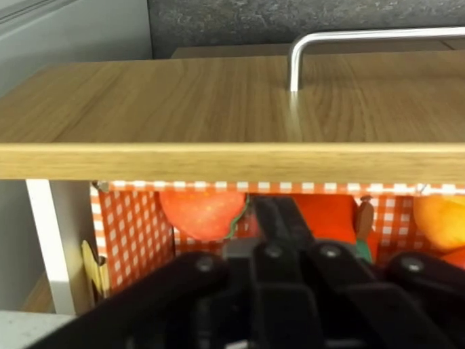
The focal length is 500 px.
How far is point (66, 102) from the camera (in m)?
0.28
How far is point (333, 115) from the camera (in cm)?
23.3
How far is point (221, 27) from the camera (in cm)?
99.8
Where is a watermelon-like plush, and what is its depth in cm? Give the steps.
Position in the image: (202, 213)
Edge pixels: (166, 215), (239, 216)
Size in pixels = √((239 − 166)² + (216 − 215)²) = 73 px
Actual size ≈ 4.6 cm
Depth = focal length × actual size / size in pixels = 500 × 4.6 / 73 = 31.5 cm
